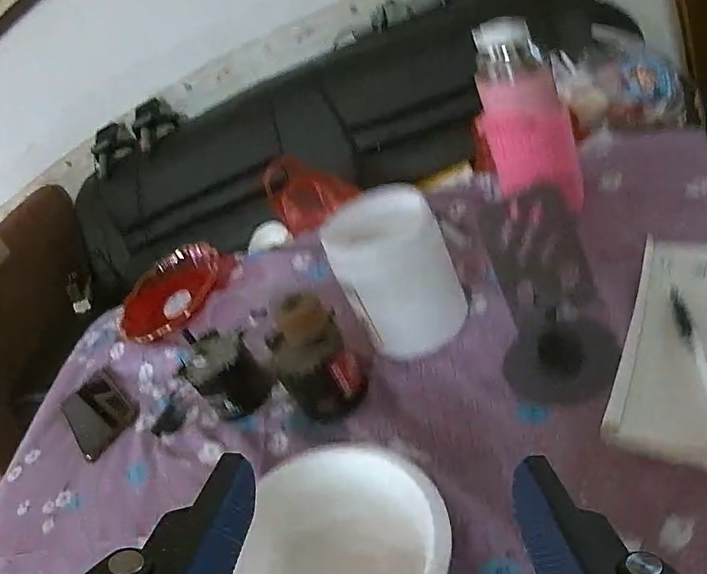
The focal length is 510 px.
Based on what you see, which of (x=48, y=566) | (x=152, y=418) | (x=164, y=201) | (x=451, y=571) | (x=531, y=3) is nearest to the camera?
(x=451, y=571)

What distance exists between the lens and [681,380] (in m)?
0.255

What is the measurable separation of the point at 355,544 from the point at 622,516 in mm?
154

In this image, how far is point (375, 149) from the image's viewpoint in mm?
1347

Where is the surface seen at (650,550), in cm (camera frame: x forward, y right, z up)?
(19.8, 15.1, -13.2)

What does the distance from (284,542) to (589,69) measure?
44.11 inches

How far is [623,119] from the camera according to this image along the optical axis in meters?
0.944

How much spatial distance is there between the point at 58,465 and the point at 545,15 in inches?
56.54

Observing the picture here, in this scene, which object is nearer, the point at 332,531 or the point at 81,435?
the point at 332,531

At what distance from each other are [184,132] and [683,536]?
1.594 m

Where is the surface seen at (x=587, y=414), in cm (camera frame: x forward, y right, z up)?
(28.2, 14.5, -7.7)

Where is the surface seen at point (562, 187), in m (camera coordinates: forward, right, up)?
(0.419, 0.186, 0.092)

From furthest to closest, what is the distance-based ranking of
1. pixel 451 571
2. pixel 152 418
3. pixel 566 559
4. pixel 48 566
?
pixel 152 418 > pixel 48 566 > pixel 451 571 > pixel 566 559

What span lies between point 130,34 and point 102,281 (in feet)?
2.782

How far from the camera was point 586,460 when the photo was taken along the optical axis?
25.8 cm

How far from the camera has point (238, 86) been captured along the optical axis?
1.534 meters

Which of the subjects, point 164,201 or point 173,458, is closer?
point 173,458

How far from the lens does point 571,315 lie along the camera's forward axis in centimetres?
35.0

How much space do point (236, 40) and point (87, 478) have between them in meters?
1.420

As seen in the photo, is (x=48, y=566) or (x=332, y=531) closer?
(x=332, y=531)

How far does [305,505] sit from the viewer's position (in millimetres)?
279

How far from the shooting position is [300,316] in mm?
340

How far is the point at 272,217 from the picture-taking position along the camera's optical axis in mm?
1432
